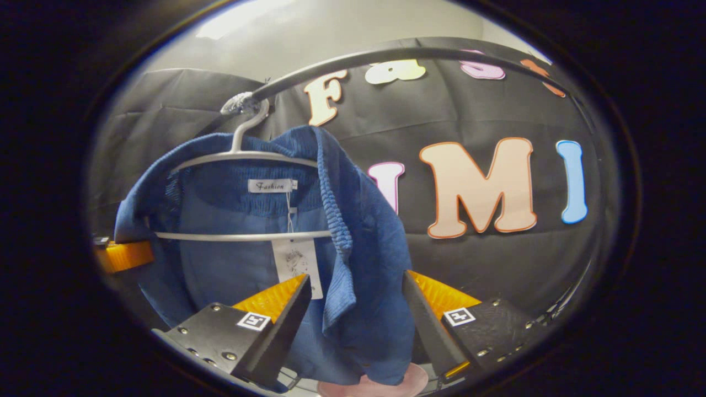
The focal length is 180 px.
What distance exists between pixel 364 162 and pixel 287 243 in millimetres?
481

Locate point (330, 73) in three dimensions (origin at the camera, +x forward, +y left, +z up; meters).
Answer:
(0.124, 0.023, 0.140)

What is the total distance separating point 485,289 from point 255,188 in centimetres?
64.9

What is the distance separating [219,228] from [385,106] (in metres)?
0.611

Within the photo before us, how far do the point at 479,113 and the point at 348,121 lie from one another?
0.468 metres

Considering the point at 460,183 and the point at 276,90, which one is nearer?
the point at 276,90

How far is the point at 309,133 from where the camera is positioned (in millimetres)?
158

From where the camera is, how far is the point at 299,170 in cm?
17.6

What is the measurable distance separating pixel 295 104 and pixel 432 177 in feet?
2.599

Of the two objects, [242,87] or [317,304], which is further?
[242,87]

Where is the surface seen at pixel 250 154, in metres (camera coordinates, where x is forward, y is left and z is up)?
(0.148, 0.104, 0.054)

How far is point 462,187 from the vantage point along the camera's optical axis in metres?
0.423

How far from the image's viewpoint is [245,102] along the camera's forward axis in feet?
0.447

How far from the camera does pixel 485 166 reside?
377 mm

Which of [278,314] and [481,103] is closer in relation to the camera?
[278,314]

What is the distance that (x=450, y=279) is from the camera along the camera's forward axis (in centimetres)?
44.2

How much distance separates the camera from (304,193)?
7.16 inches

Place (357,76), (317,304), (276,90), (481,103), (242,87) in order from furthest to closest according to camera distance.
(242,87) > (357,76) > (481,103) > (317,304) > (276,90)

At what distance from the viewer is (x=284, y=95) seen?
80.0cm

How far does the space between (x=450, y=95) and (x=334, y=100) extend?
470mm

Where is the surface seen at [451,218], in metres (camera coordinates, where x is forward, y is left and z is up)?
(0.448, -0.278, -0.052)

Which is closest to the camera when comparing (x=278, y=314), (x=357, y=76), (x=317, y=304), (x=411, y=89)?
(x=278, y=314)

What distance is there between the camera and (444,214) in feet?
1.502
